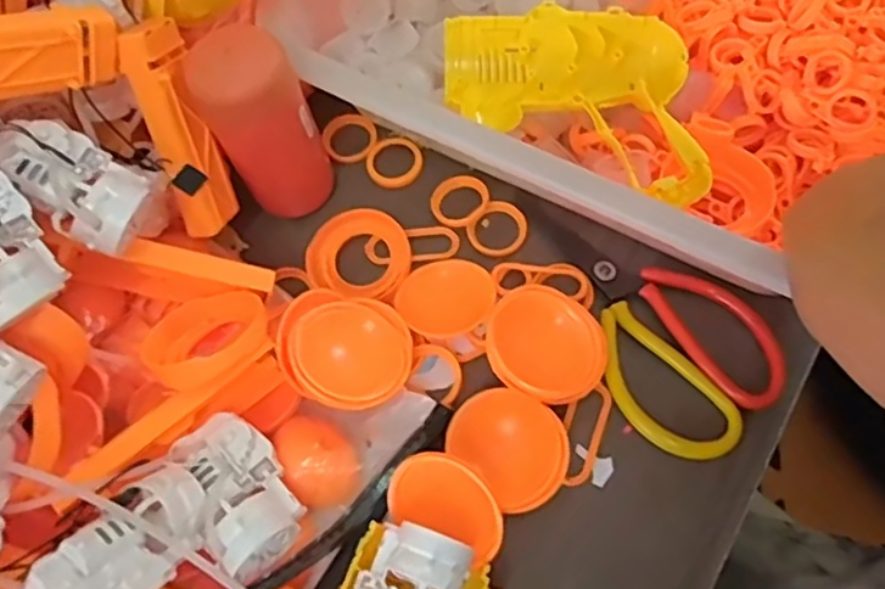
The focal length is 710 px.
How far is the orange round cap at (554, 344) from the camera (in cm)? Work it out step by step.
Edges: (485, 344), (606, 344)
True size ~ 6.1 cm
Size in pixels = 606 - 485 = 121 px
Depth = focal length * true size / size in pixels = 710 * 6.1 / 121 = 35.8 cm
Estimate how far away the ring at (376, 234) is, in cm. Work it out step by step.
Edges: (305, 257), (412, 257)
True size ~ 6.2 cm
Size in pixels = 412 - 305 = 107 px
Depth = focal length * true size / size in pixels = 710 * 6.2 / 107 = 41.1 cm
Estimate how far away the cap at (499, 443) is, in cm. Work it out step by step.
Edges: (467, 399), (556, 493)
True size ~ 6.3 cm
Size in pixels = sqrt((556 - 467)**2 + (493 - 399)**2) = 129 px
Depth = focal length * true size / size in pixels = 710 * 6.3 / 129 = 34.7 cm
